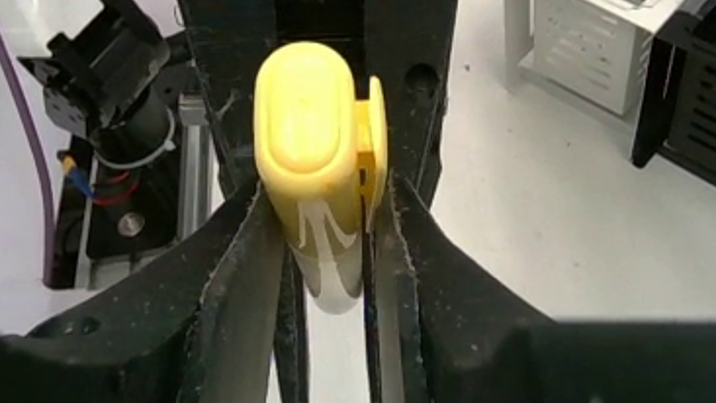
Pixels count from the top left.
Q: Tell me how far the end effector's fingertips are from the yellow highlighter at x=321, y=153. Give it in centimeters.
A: Around 4.5 cm
